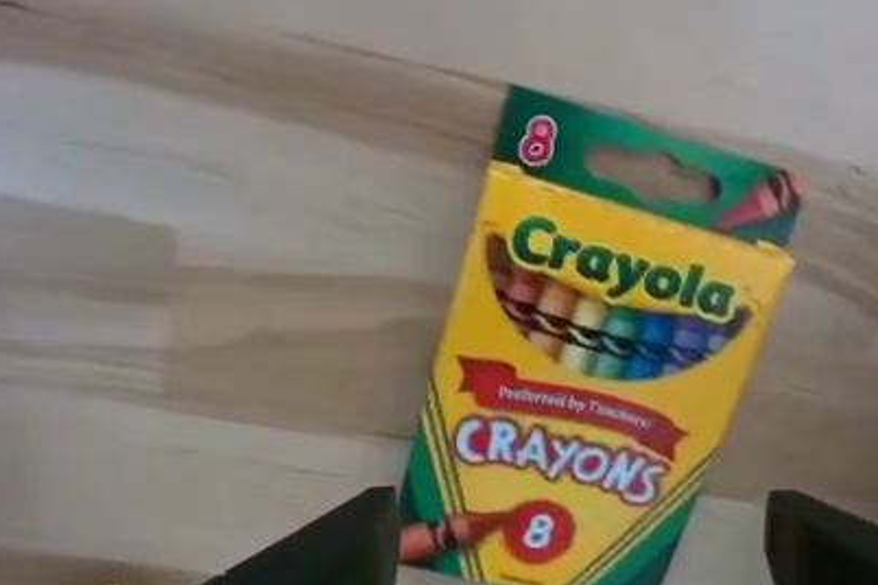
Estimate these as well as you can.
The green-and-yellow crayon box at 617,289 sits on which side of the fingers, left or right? My answer: right.
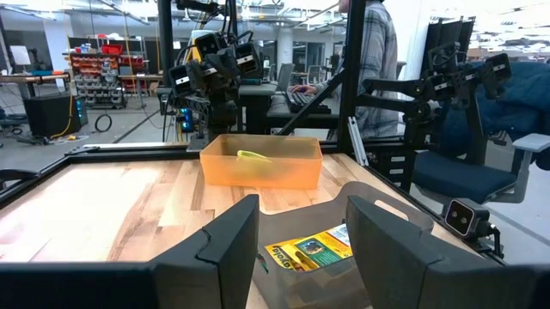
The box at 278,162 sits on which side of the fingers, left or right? My answer: left.
